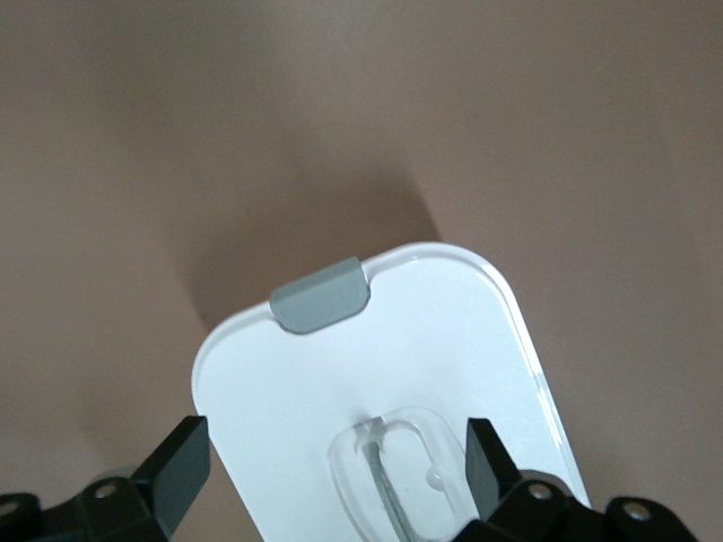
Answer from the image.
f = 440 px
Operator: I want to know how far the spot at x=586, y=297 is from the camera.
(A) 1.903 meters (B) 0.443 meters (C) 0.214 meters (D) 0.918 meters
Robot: (B) 0.443 meters
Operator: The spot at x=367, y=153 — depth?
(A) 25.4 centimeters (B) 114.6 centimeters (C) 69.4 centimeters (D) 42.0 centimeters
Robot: (D) 42.0 centimeters
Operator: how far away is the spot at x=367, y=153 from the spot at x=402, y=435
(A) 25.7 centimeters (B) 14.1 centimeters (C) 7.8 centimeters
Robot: (A) 25.7 centimeters
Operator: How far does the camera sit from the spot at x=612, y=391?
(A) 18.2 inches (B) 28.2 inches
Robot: (A) 18.2 inches
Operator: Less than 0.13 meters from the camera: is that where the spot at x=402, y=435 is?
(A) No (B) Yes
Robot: (A) No
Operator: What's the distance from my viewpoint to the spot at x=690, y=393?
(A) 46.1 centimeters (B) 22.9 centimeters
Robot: (A) 46.1 centimeters
